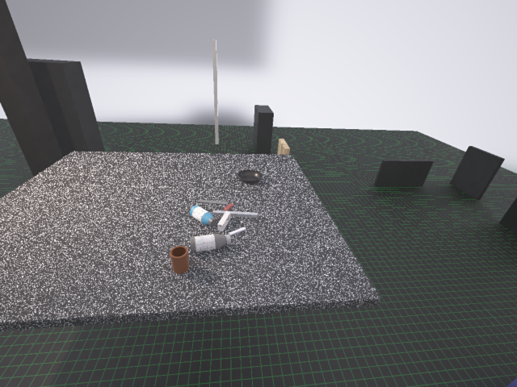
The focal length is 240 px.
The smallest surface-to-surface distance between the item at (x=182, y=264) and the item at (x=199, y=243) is 0.029m.
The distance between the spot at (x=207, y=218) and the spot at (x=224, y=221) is 0.063m.
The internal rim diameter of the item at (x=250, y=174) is 0.114m.
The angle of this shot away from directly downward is 60°.
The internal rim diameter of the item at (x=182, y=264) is 0.038m.
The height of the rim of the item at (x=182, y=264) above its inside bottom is 0.059m.
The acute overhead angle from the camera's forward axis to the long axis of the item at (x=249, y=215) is 89°.
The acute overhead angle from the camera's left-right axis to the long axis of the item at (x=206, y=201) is 4°.
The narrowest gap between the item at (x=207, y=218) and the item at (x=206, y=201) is 0.074m.
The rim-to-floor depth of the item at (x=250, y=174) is 0.025m.
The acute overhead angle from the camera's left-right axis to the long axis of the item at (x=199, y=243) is 17°.
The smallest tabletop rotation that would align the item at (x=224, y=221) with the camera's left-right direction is 77°.
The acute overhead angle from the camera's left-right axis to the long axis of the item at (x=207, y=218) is 40°.
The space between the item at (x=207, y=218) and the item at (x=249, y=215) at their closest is 0.026m.
